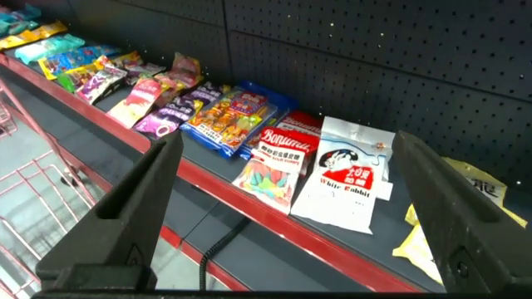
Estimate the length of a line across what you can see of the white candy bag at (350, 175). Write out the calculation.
Physical size ≈ 12.1 cm
Endpoints: (314, 165), (380, 185)
Apparent size = sqrt((380 - 314)^2 + (185 - 165)^2) = 69 px
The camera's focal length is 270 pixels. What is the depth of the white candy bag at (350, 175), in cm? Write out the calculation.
Depth = focal length * physical size / apparent size = 270 * 12.1 / 69 = 47.3 cm
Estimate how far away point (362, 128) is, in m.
0.557
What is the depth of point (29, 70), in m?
0.920
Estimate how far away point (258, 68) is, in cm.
72.8
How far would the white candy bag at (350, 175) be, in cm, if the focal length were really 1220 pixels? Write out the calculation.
Depth = focal length * physical size / apparent size = 1220 * 12.1 / 69 = 213.9 cm
